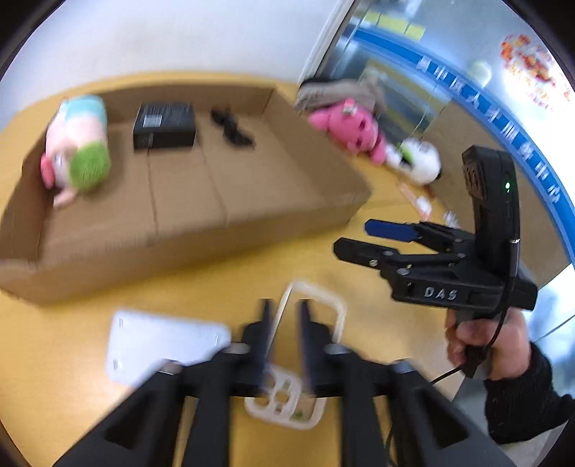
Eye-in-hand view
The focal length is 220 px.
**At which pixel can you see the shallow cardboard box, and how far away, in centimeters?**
<252, 230>, 19 centimeters

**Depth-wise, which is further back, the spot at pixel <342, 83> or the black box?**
the spot at pixel <342, 83>

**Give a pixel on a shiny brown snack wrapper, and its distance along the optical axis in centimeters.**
I can't find the shiny brown snack wrapper in this picture.

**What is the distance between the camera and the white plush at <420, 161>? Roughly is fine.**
51 centimeters

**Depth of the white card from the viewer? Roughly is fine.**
14 centimeters

